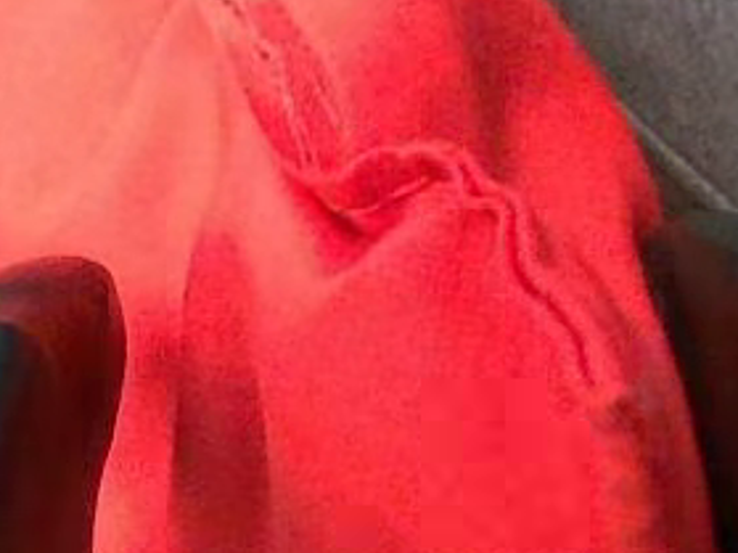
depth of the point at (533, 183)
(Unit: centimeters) 8.8
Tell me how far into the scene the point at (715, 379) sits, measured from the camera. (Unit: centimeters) 7.5
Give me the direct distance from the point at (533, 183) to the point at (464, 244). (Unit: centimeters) 1.4
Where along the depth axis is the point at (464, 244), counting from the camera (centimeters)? 7.6
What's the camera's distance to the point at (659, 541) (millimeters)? 70
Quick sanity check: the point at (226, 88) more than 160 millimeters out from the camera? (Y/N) N.
